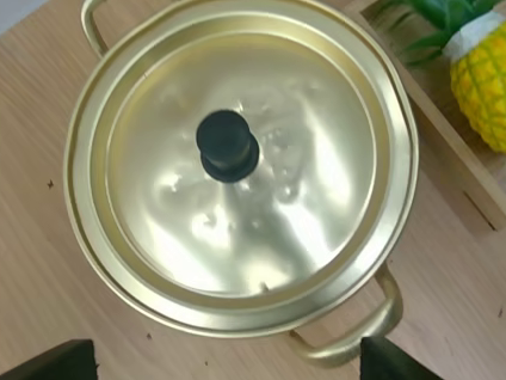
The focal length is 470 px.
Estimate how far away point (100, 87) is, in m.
0.231
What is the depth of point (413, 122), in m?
0.212
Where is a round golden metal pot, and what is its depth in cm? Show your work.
Location: (395, 121)
Edge pixels: (67, 142), (415, 185)
Size in pixels = √((415 − 67)² + (185 − 142)²) = 351 px
True size ≈ 16.8 cm
Distance from the camera = focal length × true size / size in pixels = 470 × 16.8 / 351 = 22.5 cm
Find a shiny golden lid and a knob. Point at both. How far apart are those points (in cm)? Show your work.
Shiny golden lid: pixel (269, 204), depth ≈ 21.5 cm
Knob: pixel (227, 145), depth ≈ 19.4 cm
Difference in the image plane ≈ 2.9 cm
Depth difference = 21.5 − 19.4 = 2.1 cm
Straight-line distance = √(difference in the image plane² + depth difference²) = √(2.9² + 2.1²) = 3.6 cm
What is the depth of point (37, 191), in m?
0.308
